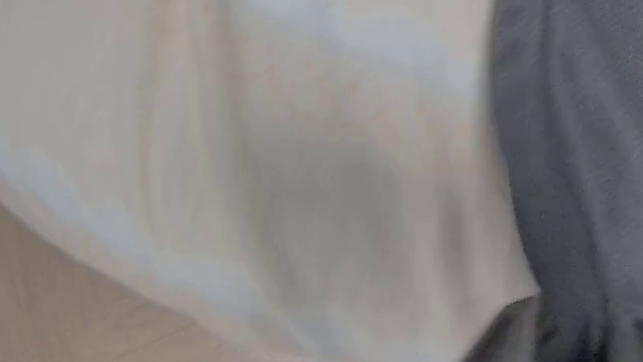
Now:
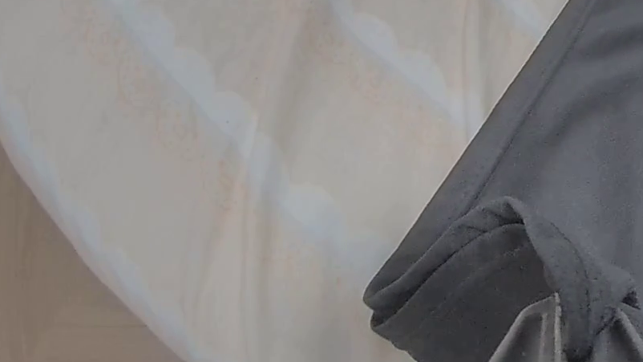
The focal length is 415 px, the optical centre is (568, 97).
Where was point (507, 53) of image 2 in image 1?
out of view
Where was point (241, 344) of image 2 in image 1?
[223, 229]
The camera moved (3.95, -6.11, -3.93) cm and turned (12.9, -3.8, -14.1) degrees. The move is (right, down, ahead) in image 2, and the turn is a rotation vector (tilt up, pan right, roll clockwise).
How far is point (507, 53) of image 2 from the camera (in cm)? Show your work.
Match in image 1: out of view, so can't triangulate
Depth ~ 21.2 cm
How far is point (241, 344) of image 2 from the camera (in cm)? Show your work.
Match in image 1: (223, 229)
Lens distortion: too large to triangulate
Depth ~ 10.8 cm
